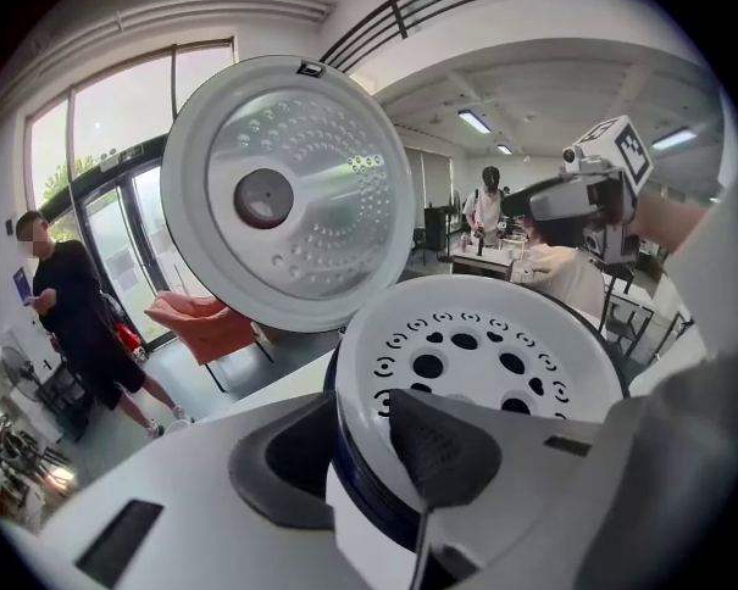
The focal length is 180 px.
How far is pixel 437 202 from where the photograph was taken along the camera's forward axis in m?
4.876

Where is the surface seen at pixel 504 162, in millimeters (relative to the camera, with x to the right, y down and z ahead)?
(3955, -3868, 4050)

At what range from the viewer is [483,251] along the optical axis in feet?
5.693

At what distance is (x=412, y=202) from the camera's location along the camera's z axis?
237 mm

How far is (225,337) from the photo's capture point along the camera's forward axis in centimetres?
113.7

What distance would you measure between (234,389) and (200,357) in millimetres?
385

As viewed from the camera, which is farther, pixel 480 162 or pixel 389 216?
pixel 480 162

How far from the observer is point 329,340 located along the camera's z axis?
1627 mm

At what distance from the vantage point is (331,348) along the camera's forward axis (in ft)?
5.041

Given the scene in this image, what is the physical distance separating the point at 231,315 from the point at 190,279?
173.1 cm

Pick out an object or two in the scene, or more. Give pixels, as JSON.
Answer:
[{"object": "tray", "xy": [490, 354]}]

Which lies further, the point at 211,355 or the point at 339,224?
the point at 211,355

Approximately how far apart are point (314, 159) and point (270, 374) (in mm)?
1598

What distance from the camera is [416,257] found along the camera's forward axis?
4018mm

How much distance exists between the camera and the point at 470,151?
463.4 centimetres

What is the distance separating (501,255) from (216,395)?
2.895 metres

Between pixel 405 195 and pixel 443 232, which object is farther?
pixel 443 232

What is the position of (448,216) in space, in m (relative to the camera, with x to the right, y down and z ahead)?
(1.802, -1.791, 3.857)
